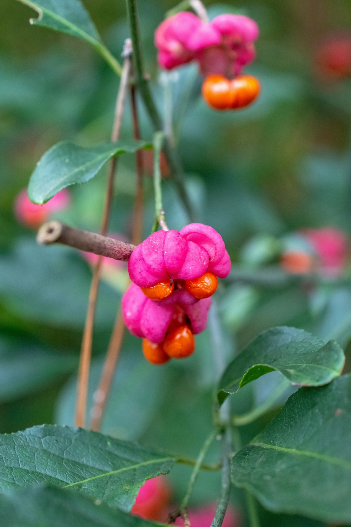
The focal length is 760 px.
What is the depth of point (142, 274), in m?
0.10
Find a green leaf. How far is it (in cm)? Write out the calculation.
Location: (284, 360)
Edges: (225, 370), (342, 351)
Span in the image = sqrt((342 - 225)^2 + (370 - 351)^2) = 119 px
Physical span ≈ 1.7 cm
Depth = focal length * physical span / span in the image = 760 * 1.7 / 119 = 10.9 cm
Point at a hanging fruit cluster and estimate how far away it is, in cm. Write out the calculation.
Location: (173, 288)
Edges: (148, 359), (197, 223)
Span in the image = sqrt((197 - 148)^2 + (359 - 223)^2) = 145 px
Physical span ≈ 2.0 cm
Depth = focal length * physical span / span in the image = 760 * 2.0 / 145 = 10.5 cm
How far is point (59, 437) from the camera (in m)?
0.12
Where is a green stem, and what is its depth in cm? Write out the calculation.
Location: (158, 182)
Edges: (154, 232), (157, 131)
Span in the image = sqrt((157 - 154)^2 + (232 - 131)^2) = 101 px
Physical span ≈ 1.5 cm
Depth = focal length * physical span / span in the image = 760 * 1.5 / 101 = 11.3 cm
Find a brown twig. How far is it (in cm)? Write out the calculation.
Location: (99, 263)
Edges: (78, 423), (128, 39)
Span in the image = sqrt((128 - 78)^2 + (423 - 39)^2) = 387 px
Physical span ≈ 6.8 cm
Depth = focal length * physical span / span in the image = 760 * 6.8 / 387 = 13.4 cm
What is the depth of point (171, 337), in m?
0.11
